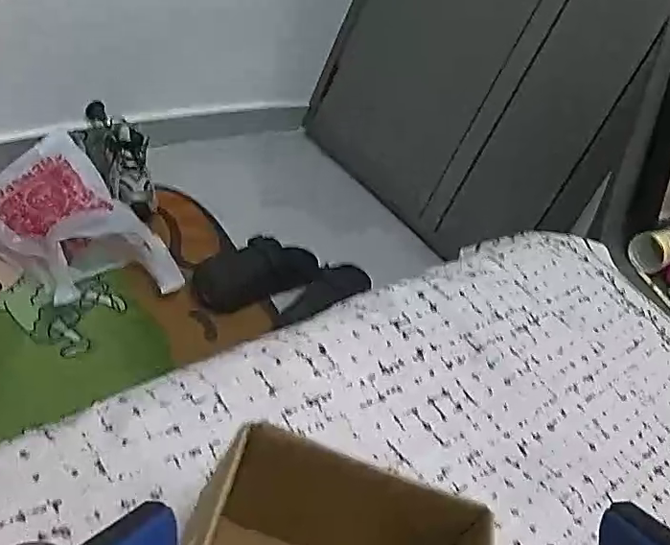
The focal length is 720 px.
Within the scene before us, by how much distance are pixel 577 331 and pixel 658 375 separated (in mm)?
104

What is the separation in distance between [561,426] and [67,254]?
808 millimetres

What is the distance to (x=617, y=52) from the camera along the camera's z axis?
124.5cm

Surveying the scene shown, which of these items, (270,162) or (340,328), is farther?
(270,162)

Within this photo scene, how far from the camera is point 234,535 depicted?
0.407m

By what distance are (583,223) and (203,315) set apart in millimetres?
750

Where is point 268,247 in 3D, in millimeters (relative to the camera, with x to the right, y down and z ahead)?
(-118, -46, 1275)

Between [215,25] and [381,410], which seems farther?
[215,25]

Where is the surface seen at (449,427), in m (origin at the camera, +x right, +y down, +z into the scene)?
(0.089, 0.121, 0.548)

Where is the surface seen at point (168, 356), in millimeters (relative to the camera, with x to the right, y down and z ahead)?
(-257, 125, 1072)

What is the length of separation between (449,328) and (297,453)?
28.8 centimetres

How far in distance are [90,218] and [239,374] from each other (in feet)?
2.291

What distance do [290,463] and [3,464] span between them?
17.1 cm

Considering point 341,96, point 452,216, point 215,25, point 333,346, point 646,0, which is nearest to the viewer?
point 333,346

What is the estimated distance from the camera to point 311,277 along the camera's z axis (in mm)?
1311

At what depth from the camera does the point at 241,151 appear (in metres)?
1.641

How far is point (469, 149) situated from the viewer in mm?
1524

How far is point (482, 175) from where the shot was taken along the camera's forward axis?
1.515 metres

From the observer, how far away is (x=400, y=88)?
161.7 cm

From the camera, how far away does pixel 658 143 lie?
907mm

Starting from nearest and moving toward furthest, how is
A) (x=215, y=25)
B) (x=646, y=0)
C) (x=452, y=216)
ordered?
(x=646, y=0) → (x=215, y=25) → (x=452, y=216)

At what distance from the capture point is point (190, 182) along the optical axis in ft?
4.858
